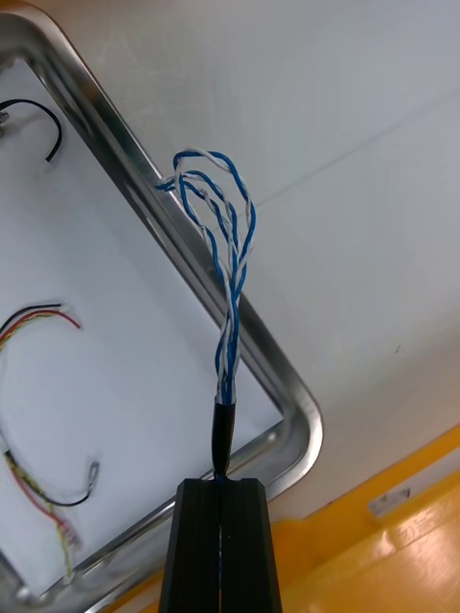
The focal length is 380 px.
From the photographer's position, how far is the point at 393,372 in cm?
27.4

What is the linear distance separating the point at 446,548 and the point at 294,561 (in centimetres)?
13.7

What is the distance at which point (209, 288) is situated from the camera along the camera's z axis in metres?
0.253

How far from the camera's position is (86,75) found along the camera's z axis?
0.728 feet

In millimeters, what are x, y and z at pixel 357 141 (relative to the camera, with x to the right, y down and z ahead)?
(96, -117, 265)

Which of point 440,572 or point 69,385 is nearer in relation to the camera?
point 69,385

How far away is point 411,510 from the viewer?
0.212 meters

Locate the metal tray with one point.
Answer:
(251,337)

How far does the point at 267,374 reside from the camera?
9.92 inches

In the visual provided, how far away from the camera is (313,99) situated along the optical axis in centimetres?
26.2

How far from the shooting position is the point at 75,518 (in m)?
0.260

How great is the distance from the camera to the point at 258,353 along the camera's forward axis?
0.241 meters

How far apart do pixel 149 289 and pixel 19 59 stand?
0.561 ft

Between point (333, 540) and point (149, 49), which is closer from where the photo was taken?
point (333, 540)

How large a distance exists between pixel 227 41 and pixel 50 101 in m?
0.127

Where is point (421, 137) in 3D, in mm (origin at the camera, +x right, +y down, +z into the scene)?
(143, -121, 268)

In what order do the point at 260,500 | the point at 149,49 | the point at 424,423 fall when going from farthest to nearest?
the point at 424,423 > the point at 149,49 > the point at 260,500

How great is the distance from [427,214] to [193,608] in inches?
11.10
